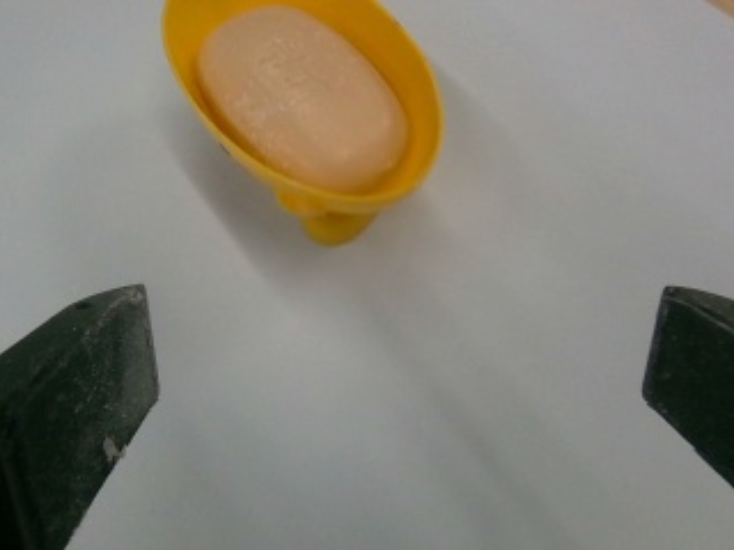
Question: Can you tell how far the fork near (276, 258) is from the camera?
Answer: No fork in this image.

Question: Is the spot at pixel (322, 470) at less than 7 centimetres from the camera? True or false?
Answer: False.

Question: At which pixel can you see the yellow soap dish, and how far away, in centimetres?
Answer: (333, 124), 17.0 centimetres

